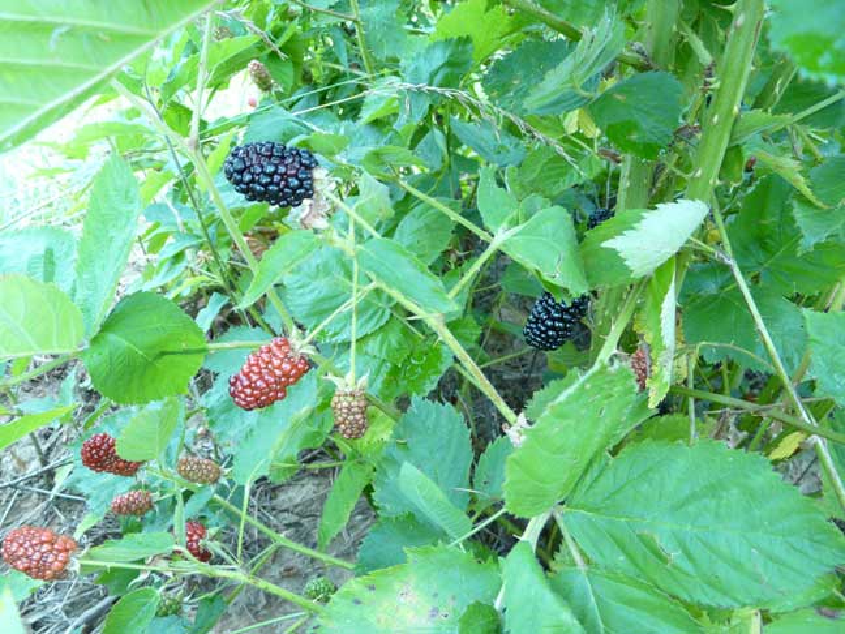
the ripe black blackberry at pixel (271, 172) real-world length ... 2.7 centimeters.
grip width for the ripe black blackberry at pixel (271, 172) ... 1.7 centimeters.
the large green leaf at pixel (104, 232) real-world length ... 5.5 centimeters.
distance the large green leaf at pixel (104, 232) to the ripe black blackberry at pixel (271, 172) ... 6.1 centimeters.
